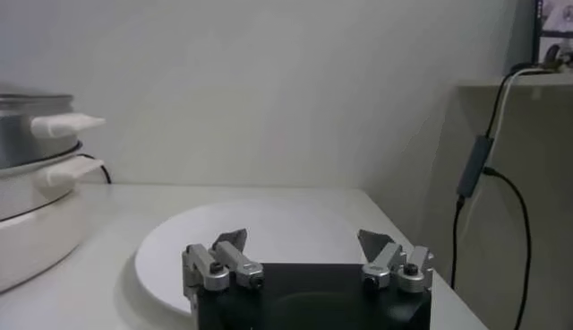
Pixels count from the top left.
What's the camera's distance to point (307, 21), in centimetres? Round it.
64
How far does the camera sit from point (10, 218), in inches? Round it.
13
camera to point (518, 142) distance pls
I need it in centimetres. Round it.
67
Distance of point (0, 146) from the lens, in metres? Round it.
0.31
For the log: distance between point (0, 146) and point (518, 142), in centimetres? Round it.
91
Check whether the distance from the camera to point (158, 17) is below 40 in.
yes
